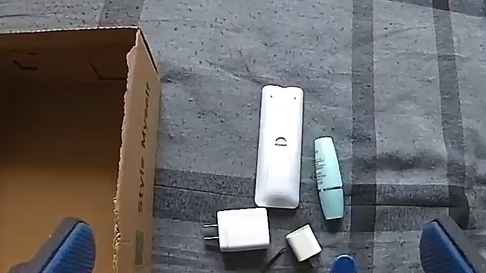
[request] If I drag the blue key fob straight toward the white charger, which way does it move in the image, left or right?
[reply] left
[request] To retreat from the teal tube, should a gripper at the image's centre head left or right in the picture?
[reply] left
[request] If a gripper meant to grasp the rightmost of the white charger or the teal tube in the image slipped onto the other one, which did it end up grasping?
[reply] the white charger
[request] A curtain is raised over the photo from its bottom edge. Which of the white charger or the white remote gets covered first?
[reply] the white charger
